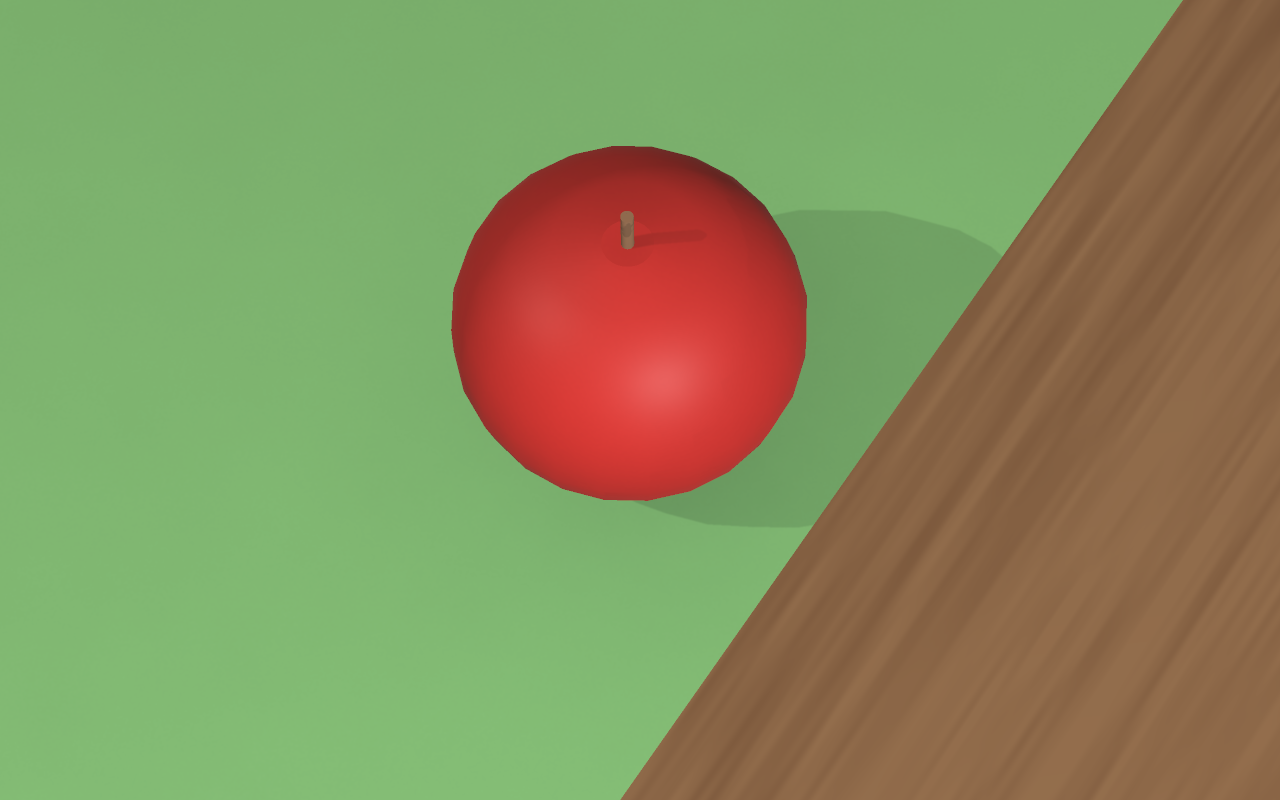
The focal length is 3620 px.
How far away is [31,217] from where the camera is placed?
75.5 cm

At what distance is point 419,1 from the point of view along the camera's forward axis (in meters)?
0.778

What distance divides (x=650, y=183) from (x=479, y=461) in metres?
0.077

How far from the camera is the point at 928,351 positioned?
739 mm

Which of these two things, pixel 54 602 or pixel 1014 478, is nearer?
pixel 1014 478

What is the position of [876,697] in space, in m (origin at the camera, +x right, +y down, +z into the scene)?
(0.025, 0.032, 0.389)

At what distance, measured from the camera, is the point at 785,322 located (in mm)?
690

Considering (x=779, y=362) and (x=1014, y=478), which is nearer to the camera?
(x=1014, y=478)

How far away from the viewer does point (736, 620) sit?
71.3 centimetres

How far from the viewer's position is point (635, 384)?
67.5 centimetres

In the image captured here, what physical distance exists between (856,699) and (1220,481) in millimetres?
48

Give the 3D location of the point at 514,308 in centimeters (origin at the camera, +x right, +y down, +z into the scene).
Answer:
(-2.4, -1.7, 68.0)

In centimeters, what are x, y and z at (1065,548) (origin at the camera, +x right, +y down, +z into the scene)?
(4.7, 1.6, 39.6)

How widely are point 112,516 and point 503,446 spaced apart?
0.083 m

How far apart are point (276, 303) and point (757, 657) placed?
36.9 cm

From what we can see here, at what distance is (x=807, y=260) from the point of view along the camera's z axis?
0.749 metres

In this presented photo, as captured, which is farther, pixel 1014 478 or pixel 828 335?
pixel 828 335

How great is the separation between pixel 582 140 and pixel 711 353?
100mm

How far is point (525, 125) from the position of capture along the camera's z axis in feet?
2.508

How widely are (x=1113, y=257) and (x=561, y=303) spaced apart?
27.3 cm

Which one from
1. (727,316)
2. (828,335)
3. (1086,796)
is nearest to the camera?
(1086,796)

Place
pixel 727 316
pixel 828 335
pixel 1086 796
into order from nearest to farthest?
pixel 1086 796, pixel 727 316, pixel 828 335

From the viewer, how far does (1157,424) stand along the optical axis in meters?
0.403
